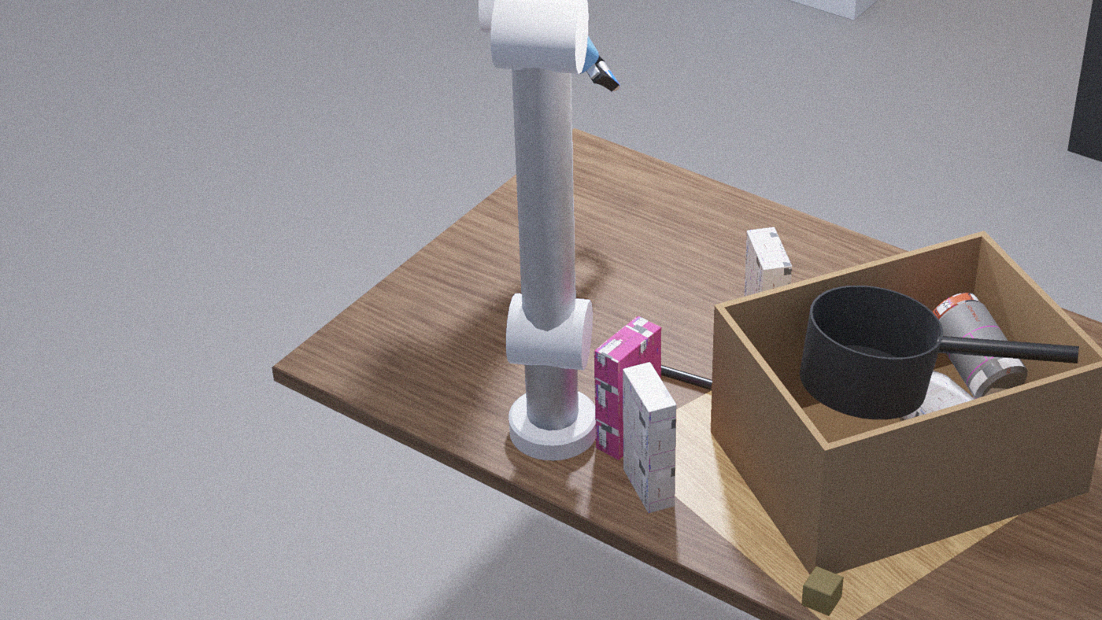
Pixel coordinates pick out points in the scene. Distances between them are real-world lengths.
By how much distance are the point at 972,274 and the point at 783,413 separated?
42.9 cm

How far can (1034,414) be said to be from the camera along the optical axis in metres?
2.33

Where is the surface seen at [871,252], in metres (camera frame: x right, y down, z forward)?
(0.487, -0.087, 2.885)

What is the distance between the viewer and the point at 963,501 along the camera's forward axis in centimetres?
237.8

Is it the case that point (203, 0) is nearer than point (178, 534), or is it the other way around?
point (178, 534)

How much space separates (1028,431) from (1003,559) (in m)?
0.17

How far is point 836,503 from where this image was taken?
2287 mm

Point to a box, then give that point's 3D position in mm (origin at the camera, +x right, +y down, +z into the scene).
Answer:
(649, 437), at (124, 159, 2377)

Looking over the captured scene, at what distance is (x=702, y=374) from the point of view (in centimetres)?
267.4

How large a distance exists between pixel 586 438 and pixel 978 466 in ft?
1.70

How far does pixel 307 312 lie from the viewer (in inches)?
163.02

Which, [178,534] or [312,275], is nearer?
[178,534]

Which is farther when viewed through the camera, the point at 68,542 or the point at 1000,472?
the point at 68,542

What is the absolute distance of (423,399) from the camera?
264.9 centimetres

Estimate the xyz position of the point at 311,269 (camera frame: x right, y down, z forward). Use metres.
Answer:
(-0.538, -0.091, 4.263)

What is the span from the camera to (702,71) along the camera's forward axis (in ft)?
15.99

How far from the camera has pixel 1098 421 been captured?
7.830ft

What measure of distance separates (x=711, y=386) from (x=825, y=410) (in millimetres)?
160

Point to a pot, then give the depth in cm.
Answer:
(889, 336), 251.1 cm
